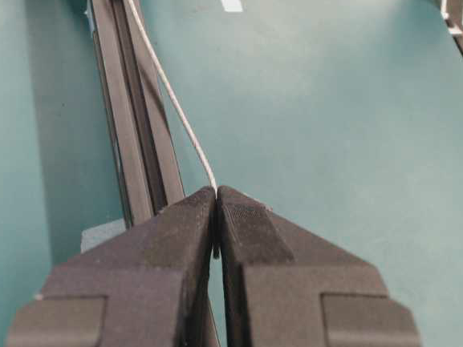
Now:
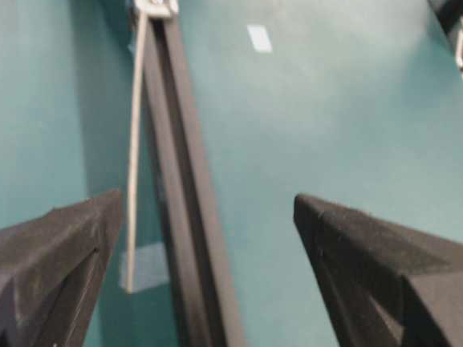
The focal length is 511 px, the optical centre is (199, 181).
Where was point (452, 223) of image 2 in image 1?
[444, 184]
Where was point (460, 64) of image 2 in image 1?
[446, 18]
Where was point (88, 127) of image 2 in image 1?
[44, 100]
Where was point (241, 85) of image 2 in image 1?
[212, 49]
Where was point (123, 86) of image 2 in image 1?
[82, 55]
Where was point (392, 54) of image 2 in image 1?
[374, 10]
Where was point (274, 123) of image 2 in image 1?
[248, 88]
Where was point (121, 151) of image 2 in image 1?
[81, 123]
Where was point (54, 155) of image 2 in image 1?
[6, 131]
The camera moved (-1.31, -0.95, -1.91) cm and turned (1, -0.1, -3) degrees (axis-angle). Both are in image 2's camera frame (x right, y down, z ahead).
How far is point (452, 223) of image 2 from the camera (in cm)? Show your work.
Same point in image 1: (444, 184)
Lens distortion: small
Corrected for the turn = (444, 184) rotated by (-1, 0.1, 3) degrees = (444, 206)
Disparity in y = 206 - 223 = -17 px
Pixels from centre = 206 - 181 = 25 px
Depth = (focal length · move down - pixels from centre · move ahead) / disparity = (511 · (-0.95) - 25 · (-1.91)) / (-17) = (-485.45 - (-47.75)) / (-17) = -437.7 / (-17) = 25.7 cm
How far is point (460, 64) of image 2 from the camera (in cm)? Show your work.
Same point in image 1: (446, 18)
Lens distortion: small
Corrected for the turn = (446, 18) rotated by (-1, 0.1, 3) degrees = (454, 41)
Disparity in y = 41 - 64 = -23 px
Pixels from centre = 41 - 181 = -140 px
Depth = (focal length · move down - pixels from centre · move ahead) / disparity = (511 · (-0.95) - (-140) · (-1.91)) / (-23) = (-485.45 - 267.4) / (-23) = -752.85 / (-23) = 32.7 cm
